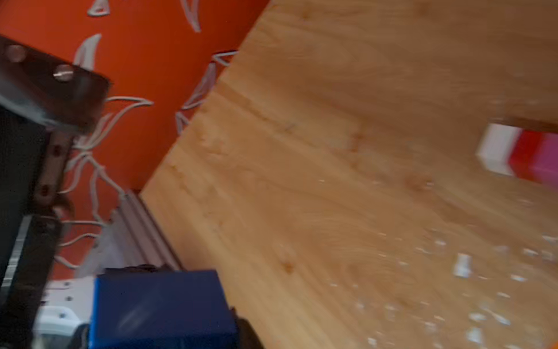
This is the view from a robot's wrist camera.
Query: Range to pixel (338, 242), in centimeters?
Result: Looks like 49.2 cm.
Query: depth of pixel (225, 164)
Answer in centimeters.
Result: I'd say 63.9 cm.
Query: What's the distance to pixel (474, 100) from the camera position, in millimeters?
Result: Looks like 477 mm.
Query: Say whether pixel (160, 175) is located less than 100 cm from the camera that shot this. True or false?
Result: true
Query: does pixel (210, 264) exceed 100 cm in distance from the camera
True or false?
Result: false
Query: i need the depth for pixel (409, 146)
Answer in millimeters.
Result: Its depth is about 494 mm.
